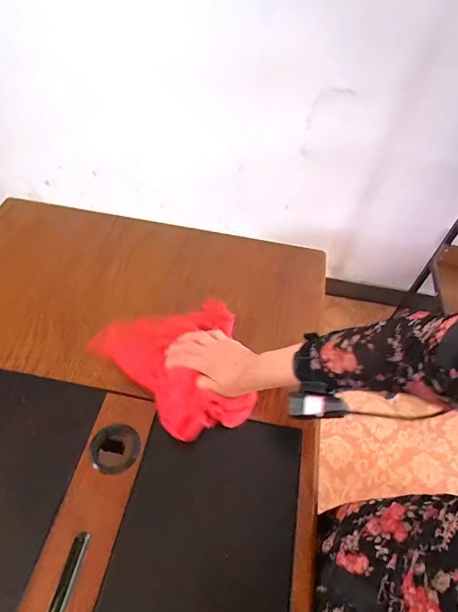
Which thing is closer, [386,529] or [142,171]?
[386,529]

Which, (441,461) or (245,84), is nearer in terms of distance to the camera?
(245,84)

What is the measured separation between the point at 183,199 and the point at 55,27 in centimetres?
74.6

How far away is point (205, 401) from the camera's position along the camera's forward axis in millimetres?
548

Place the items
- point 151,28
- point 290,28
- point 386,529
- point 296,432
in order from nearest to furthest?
point 386,529
point 296,432
point 290,28
point 151,28

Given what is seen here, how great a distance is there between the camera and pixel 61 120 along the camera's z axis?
1465 millimetres

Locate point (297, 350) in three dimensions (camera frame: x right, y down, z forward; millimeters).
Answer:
(90, 58, 516)

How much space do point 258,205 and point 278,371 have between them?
52.50 inches

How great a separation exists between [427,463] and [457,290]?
63.3 cm

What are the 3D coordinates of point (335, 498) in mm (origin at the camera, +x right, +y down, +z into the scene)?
(342, 617, 1255)

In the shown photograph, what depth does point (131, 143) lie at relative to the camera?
152.5 centimetres

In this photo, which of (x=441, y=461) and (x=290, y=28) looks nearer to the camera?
(x=290, y=28)

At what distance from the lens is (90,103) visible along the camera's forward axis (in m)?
1.41

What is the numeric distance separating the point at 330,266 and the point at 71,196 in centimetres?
114.8

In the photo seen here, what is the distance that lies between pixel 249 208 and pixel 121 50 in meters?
0.78

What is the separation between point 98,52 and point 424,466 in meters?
1.76

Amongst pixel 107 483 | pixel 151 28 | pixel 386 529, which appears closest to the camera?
pixel 386 529

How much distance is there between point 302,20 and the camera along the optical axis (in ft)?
2.58

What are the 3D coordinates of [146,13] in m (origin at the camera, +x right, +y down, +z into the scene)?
(-0.220, -0.783, 1.047)

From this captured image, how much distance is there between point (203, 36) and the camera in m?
1.06

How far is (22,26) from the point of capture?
127.6 centimetres

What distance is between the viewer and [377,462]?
4.332ft

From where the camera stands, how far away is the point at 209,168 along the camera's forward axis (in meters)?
1.64
